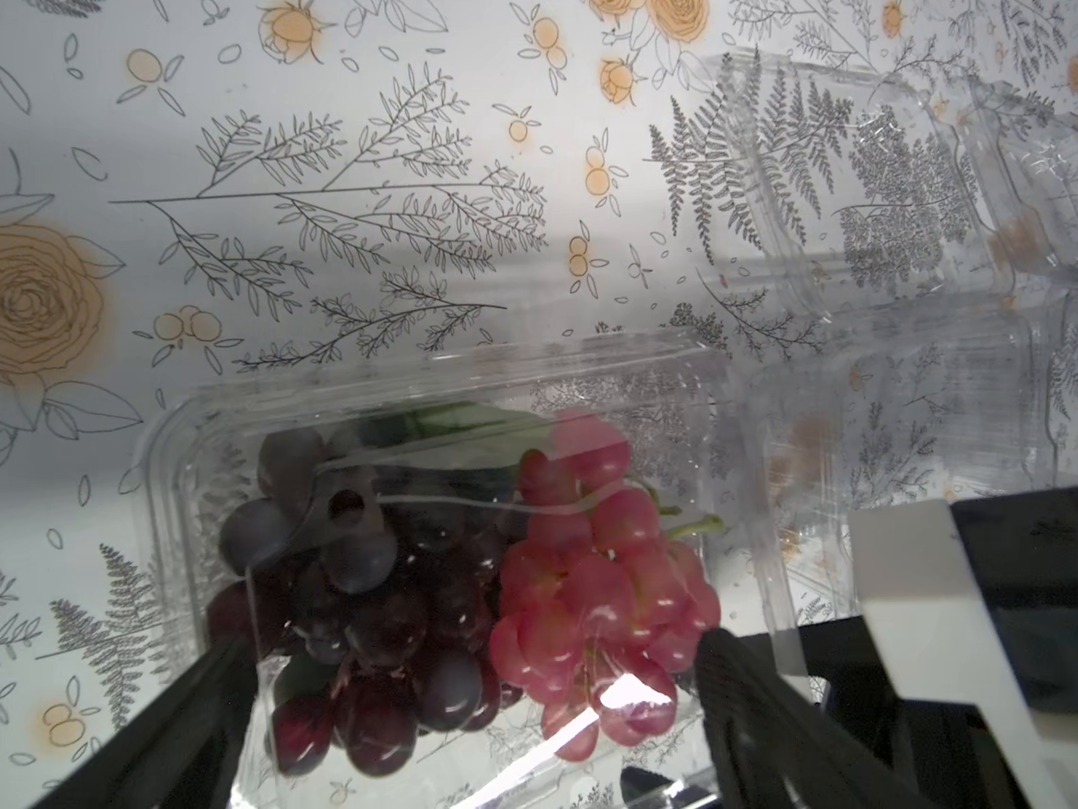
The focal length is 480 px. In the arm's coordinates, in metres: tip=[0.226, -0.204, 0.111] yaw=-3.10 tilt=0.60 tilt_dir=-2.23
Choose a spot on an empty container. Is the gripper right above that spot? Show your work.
Empty container: at (900, 179)
Where the gripper would land: (367, 516)
Gap right in the picture ≈ 0.334 m
Gap up in the picture ≈ 0.165 m
Picture right, in the arm's axes = (cos(yaw), sin(yaw)) = (cos(-3.10), sin(-3.10)) = (-0.999, -0.042)
Picture up, in the arm's axes = (-sin(yaw), cos(yaw)) = (0.042, -0.999)
Move = gap right × picture right + gap up × picture up = 0.334 × (-0.999, -0.042) + 0.165 × (0.042, -0.999) = (-0.327, -0.179) m
Target = tip + move = (0.226, -0.204) + (-0.327, -0.179) = (-0.101, -0.383) m
Distance to move = √((-0.327)² + (-0.179)²) = 0.373 m
Lined up (within 0.02 m)? 0.373 ≥ 0.02, so no
